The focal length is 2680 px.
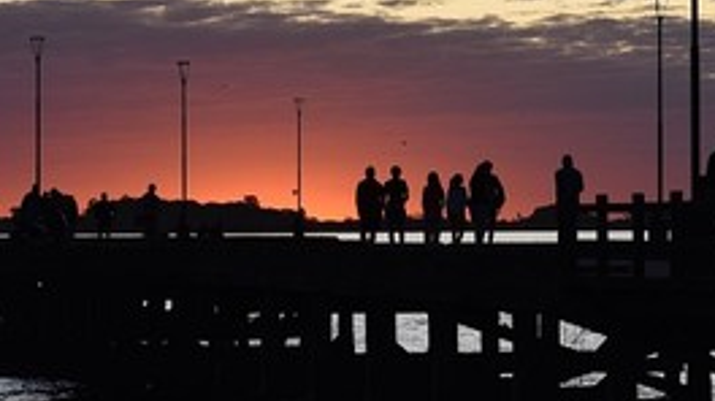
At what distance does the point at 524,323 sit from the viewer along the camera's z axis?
37141 mm

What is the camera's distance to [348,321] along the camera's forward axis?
55798 millimetres

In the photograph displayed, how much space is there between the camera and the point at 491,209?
52933 mm

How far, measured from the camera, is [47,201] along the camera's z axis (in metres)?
74.1

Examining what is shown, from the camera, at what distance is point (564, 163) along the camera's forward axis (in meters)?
43.4

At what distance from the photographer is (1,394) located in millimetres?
72600

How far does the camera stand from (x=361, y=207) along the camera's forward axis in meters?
58.7

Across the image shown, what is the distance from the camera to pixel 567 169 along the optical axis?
4346 cm

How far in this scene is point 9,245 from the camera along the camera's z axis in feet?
223
